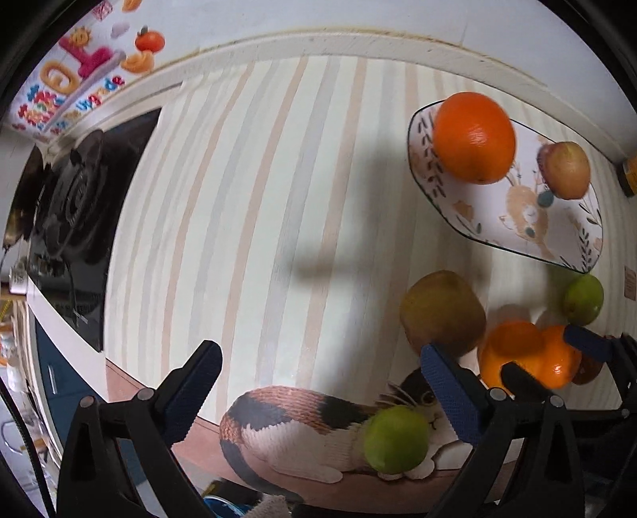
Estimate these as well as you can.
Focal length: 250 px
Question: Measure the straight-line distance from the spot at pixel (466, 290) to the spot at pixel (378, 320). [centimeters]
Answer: Looks like 7.9 cm.

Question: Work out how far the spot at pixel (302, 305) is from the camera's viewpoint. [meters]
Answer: The spot at pixel (302, 305) sits about 0.207 m away.

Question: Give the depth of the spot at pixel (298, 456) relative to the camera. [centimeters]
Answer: I'd say 19.1 cm.

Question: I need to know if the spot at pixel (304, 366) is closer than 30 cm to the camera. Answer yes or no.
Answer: yes

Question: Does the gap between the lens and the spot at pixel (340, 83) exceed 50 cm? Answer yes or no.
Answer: no

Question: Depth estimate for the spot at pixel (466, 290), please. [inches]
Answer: The depth is 5.7 in.

